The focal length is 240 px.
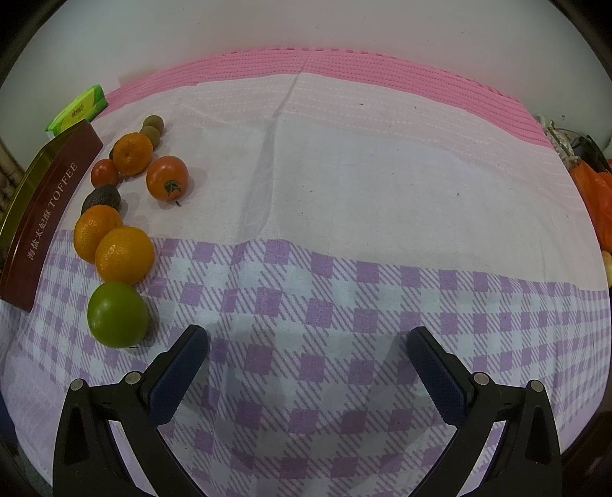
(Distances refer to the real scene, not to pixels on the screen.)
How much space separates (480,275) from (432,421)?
10.0cm

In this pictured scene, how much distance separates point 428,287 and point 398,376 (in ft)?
0.180

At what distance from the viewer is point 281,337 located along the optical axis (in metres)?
0.107

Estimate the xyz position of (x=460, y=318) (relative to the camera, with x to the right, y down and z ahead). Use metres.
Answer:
(0.092, 0.036, 0.121)

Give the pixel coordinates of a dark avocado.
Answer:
(101, 198)

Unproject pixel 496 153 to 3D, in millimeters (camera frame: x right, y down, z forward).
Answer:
(217, -125, 190)

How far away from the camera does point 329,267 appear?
0.421 feet

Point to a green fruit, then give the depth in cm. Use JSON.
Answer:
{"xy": [118, 314], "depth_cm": 8.6}

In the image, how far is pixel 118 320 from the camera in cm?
8.6

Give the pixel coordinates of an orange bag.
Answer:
(597,191)

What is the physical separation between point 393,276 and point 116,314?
5.93 inches

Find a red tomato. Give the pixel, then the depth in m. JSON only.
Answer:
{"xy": [167, 178], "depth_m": 0.129}

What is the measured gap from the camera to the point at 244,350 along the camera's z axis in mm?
104

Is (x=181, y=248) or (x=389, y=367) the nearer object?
(x=389, y=367)

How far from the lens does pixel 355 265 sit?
0.131 meters

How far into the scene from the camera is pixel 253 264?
120 mm

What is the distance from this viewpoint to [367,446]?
9.0cm

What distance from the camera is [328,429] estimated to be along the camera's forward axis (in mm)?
93

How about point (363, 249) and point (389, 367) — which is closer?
point (389, 367)

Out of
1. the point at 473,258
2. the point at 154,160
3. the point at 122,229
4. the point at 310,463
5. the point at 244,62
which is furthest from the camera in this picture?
the point at 244,62

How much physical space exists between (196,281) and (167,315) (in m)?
0.027
